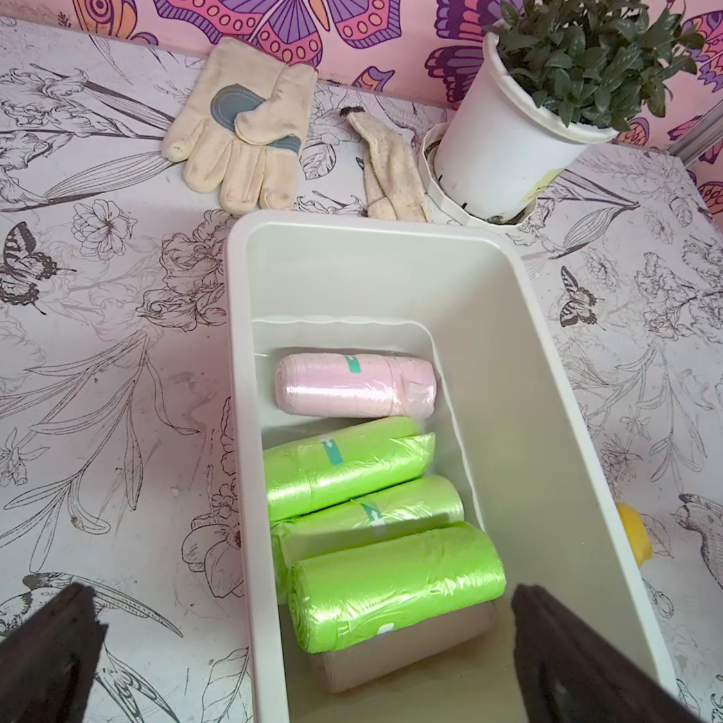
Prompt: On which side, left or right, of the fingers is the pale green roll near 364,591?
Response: right

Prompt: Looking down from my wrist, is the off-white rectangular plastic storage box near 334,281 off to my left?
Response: no

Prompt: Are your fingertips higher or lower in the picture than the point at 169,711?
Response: higher

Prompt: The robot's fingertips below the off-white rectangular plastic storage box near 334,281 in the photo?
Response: yes

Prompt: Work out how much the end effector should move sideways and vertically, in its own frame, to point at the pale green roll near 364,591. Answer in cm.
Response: right 3.3 / down 13.8

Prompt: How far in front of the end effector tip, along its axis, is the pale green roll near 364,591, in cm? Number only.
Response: 10.9

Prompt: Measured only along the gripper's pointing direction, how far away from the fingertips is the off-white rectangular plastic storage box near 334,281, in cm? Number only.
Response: 24.0

